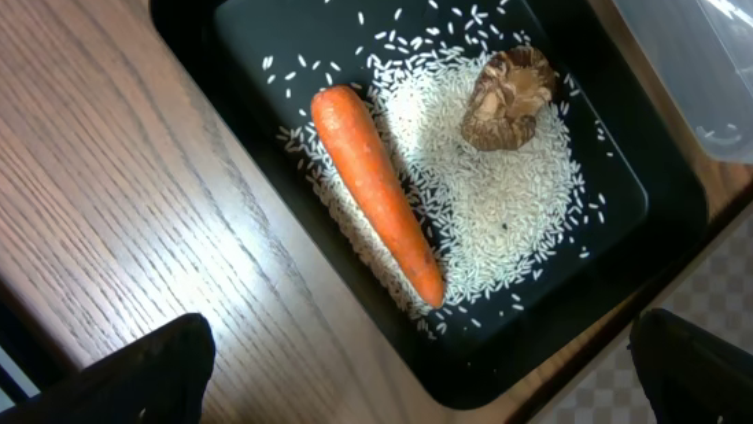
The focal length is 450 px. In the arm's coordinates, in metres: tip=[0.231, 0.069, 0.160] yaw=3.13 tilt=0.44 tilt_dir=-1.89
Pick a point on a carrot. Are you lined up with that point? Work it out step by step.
Carrot: pixel (343, 121)
Going straight down, the gripper lands at: (383, 229)
Error right in the picture ≈ -0.021 m
Error up in the picture ≈ 0.057 m
Picture right, in the arm's axes = (cos(yaw), sin(yaw)) = (cos(3.13), sin(3.13)) = (-1.000, 0.012)
Picture up, in the arm's axes = (-sin(yaw), cos(yaw)) = (-0.012, -1.000)
Move = error right × picture right + error up × picture up = -0.021 × (-1.000, 0.012) + 0.057 × (-0.012, -1.000) = (0.020, -0.057) m
Goal = tip + move = (0.231, 0.069) + (0.020, -0.057) = (0.251, 0.012) m
Distance to move = √(0.020² + (-0.057)²) = 0.060 m
Lined up (within 0.02 m)? 0.060 ≥ 0.02, so no
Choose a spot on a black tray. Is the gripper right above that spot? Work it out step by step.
Black tray: pixel (239, 11)
Going straight down, the gripper lands at: (383, 229)
Error right in the picture ≈ -0.079 m
Error up in the picture ≈ 0.118 m
Picture right, in the arm's axes = (cos(yaw), sin(yaw)) = (cos(3.13), sin(3.13)) = (-1.000, 0.012)
Picture up, in the arm's axes = (-sin(yaw), cos(yaw)) = (-0.012, -1.000)
Move = error right × picture right + error up × picture up = -0.079 × (-1.000, 0.012) + 0.118 × (-0.012, -1.000) = (0.078, -0.119) m
Goal = tip + move = (0.231, 0.069) + (0.078, -0.119) = (0.309, -0.050) m
Distance to move = √(0.078² + (-0.119)²) = 0.142 m
Lined up (within 0.02 m)? 0.142 ≥ 0.02, so no
